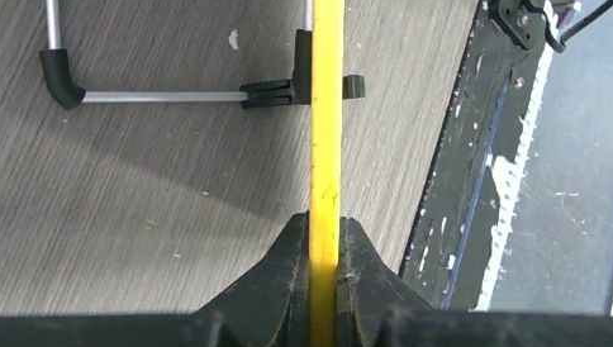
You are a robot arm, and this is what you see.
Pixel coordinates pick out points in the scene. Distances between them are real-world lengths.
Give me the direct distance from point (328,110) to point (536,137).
18.4 in
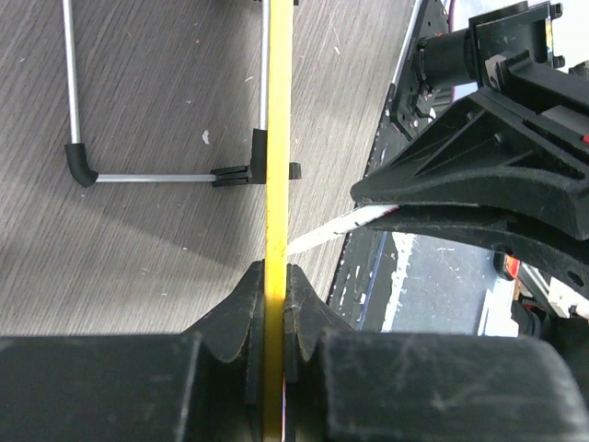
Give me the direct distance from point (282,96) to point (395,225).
4.9 in
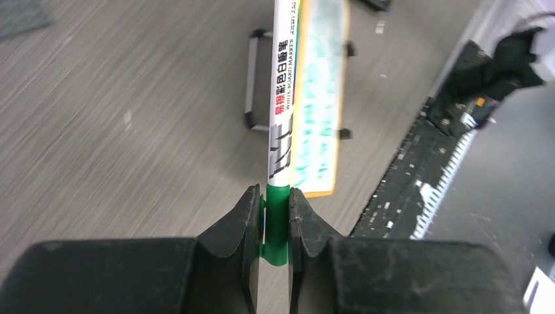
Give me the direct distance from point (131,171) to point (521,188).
29.5 in
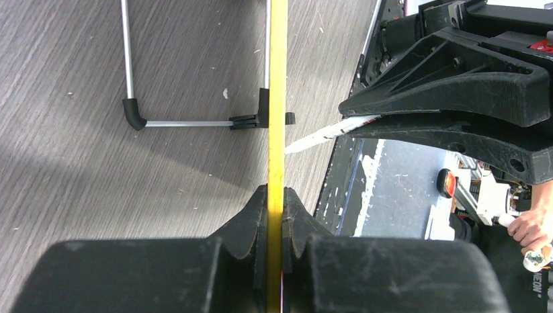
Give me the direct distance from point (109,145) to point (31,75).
2.5 in
